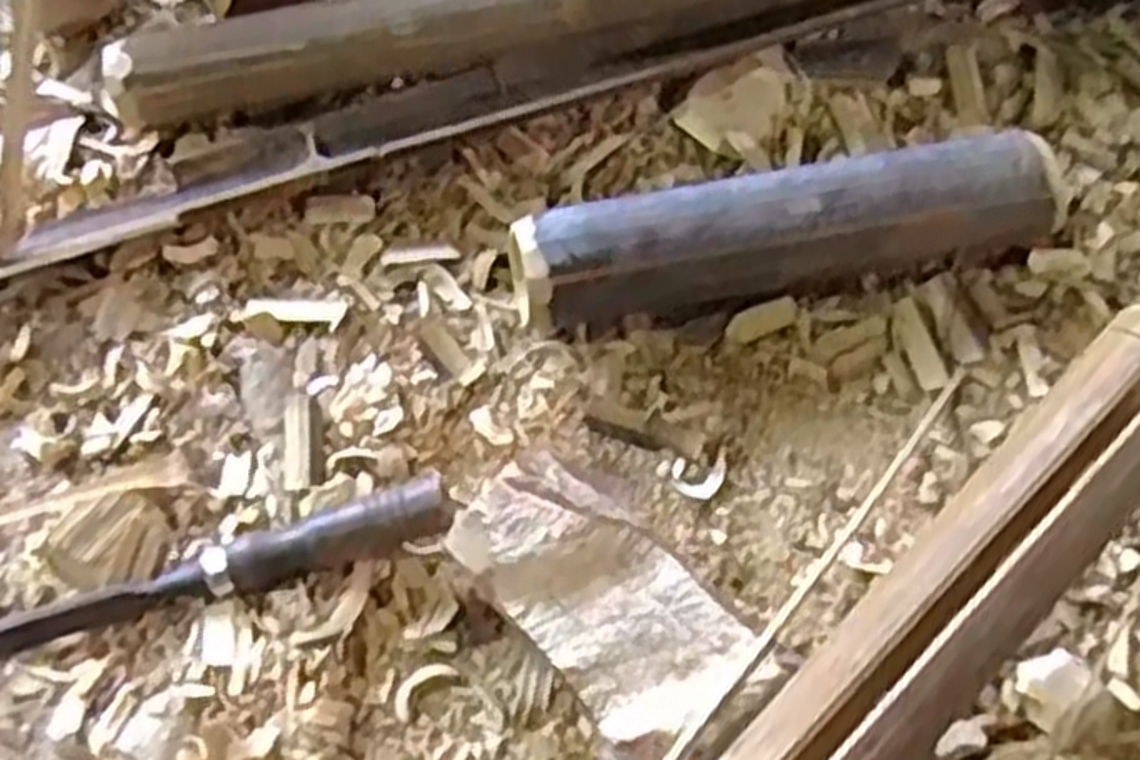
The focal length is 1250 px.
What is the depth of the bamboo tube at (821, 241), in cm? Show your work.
Opposite edges: (513, 280), (1060, 181)
Actual size ≈ 26.8 cm
Size in pixels = √((1060 − 513)² + (280 − 181)²) = 556 px
Depth = focal length × actual size ÷ size in pixels = 1250 × 26.8 ÷ 556 = 60.3 cm
